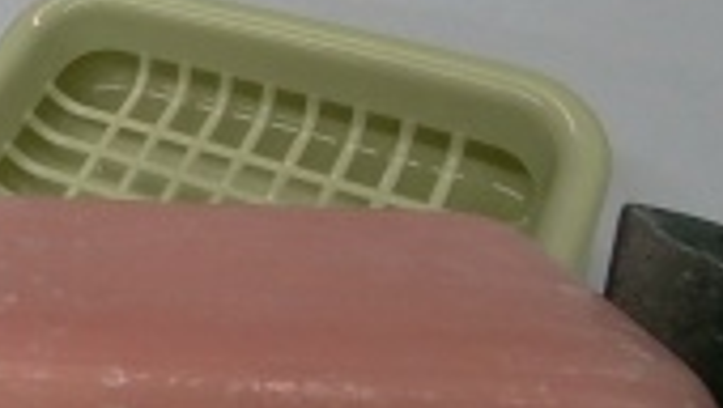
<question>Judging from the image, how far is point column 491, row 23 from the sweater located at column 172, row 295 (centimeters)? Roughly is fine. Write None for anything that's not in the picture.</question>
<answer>None</answer>
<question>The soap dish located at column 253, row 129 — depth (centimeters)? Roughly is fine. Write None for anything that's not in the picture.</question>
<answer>About 19 centimeters</answer>
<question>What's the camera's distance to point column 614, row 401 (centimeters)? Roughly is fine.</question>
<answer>About 8 centimeters</answer>
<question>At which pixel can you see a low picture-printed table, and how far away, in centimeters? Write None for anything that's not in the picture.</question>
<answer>None</answer>
